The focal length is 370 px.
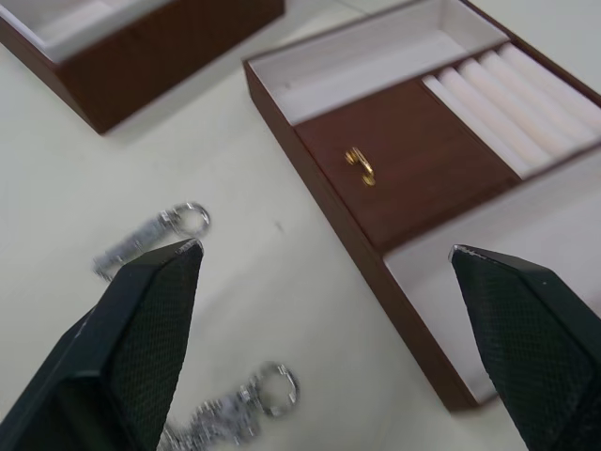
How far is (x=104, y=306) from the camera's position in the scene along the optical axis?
2.51 inches

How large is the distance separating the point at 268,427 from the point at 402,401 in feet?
0.185

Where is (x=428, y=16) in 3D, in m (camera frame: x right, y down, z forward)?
(0.087, -0.140, 0.243)

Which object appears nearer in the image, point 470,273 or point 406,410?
point 470,273

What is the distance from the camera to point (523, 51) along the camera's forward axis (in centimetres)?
21.1

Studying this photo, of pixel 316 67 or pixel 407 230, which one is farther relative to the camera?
pixel 316 67

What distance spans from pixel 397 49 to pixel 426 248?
5.88 inches

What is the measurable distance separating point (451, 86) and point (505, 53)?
45 mm

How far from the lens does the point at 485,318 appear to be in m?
0.086

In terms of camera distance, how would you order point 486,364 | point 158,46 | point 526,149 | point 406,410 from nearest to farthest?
1. point 486,364
2. point 406,410
3. point 526,149
4. point 158,46

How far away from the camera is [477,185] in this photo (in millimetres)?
168

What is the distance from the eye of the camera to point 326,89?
24.4cm

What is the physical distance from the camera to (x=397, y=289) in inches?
5.84

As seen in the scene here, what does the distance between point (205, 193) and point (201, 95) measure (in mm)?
82

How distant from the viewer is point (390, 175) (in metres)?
0.172

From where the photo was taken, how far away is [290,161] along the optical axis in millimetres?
215

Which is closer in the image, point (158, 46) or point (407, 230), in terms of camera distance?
point (407, 230)

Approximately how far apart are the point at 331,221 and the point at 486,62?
0.437 ft

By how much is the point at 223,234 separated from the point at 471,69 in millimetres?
168

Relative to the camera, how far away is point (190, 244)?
0.091 m

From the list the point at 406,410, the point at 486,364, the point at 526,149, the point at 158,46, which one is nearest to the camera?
the point at 486,364

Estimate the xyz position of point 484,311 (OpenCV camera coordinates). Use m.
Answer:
(0.044, 0.021, 0.087)

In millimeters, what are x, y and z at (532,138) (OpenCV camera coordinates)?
(120, -44, 185)
